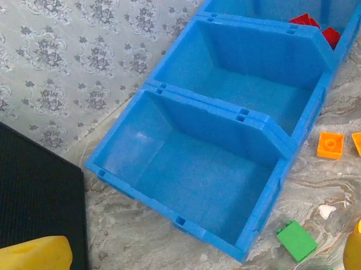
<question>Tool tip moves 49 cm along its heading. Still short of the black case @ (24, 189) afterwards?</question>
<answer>no</answer>
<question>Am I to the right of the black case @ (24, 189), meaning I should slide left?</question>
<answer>yes</answer>
